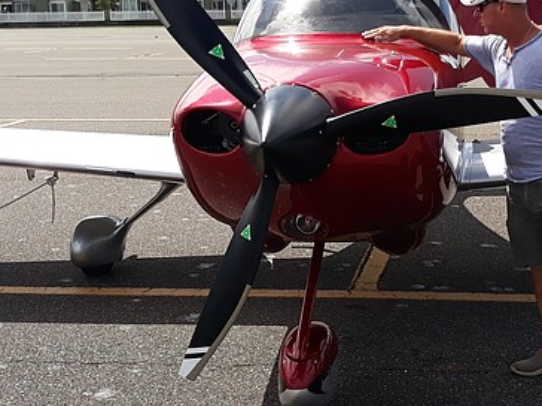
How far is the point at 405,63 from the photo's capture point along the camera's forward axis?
3.80 meters

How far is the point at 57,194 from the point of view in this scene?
28.6 feet

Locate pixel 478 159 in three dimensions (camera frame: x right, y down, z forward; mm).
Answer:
(1179, -246, 5055)

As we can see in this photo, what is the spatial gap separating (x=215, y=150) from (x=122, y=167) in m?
2.13

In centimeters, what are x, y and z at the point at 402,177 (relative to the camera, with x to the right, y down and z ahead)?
(50, -10, 343)

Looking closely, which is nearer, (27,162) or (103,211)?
(27,162)

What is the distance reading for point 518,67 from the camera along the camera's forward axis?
387 cm

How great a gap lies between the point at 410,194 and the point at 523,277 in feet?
8.15

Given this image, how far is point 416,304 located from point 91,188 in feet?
14.8

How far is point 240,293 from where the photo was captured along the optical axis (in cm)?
334

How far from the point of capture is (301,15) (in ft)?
14.9

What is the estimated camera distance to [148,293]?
5.65m

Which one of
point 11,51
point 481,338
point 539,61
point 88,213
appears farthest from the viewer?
point 11,51

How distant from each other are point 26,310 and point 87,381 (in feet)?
4.00

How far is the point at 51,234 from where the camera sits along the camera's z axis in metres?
7.23

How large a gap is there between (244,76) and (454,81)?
1706 mm

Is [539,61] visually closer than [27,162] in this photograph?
Yes

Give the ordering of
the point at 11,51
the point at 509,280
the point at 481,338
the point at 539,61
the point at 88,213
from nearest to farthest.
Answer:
the point at 539,61, the point at 481,338, the point at 509,280, the point at 88,213, the point at 11,51

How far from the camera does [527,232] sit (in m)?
4.16

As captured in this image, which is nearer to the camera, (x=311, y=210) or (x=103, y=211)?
(x=311, y=210)

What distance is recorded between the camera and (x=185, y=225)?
7391 millimetres

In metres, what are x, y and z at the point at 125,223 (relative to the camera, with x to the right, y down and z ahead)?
(-0.93, 0.13, 5.98)

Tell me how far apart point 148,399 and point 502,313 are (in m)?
2.07
